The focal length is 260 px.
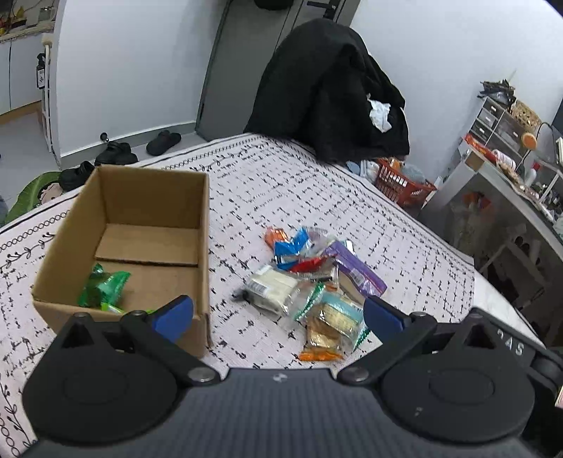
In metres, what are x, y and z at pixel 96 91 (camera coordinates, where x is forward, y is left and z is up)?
(0.854, 0.841, 0.661)

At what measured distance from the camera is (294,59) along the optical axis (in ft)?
1.69

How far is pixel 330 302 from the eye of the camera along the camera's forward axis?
271mm

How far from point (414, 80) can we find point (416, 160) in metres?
0.31

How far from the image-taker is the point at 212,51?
1205mm

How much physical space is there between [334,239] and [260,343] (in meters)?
0.18

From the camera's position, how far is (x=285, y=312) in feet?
0.88

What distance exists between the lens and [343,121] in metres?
0.59

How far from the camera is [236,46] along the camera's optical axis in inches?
43.99

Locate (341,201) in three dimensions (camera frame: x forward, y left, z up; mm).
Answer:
(502, -124, 65)

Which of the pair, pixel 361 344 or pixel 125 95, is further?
pixel 125 95

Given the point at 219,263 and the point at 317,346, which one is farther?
the point at 219,263

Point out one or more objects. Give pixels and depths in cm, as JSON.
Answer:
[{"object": "bed", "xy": [352, 198], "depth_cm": 53.0}]

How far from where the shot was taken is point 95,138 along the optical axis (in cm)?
101.0

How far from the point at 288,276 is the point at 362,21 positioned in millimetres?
1047

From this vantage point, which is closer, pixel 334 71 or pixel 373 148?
pixel 334 71

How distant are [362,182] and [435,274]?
277mm

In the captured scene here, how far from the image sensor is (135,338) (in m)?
0.07
